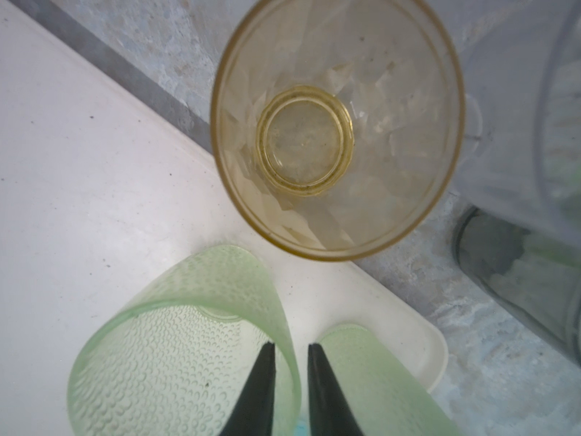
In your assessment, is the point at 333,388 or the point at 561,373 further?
the point at 561,373

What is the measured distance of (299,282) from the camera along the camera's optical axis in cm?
16.1

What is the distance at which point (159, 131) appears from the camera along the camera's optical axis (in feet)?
0.434

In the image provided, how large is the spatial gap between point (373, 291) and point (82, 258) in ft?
0.595

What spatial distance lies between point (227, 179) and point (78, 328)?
16.0 centimetres

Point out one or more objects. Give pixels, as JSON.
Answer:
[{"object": "amber glass", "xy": [338, 151]}]

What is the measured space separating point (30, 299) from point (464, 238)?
0.882ft

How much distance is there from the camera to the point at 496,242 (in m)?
0.132

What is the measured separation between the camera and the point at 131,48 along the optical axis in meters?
0.126

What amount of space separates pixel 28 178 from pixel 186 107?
9.2 centimetres

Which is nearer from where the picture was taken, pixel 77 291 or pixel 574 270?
pixel 574 270

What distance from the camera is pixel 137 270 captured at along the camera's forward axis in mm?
149

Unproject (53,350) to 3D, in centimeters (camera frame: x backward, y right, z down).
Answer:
(-15.5, -14.9, 7.8)

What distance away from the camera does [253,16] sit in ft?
0.201

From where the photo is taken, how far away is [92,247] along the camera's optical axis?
14.4cm

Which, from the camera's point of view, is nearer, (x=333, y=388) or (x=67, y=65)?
(x=333, y=388)

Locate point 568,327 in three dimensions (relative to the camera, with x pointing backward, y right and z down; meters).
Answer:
(-0.096, 0.110, 0.040)

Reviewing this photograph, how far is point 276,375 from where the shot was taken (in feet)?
0.299
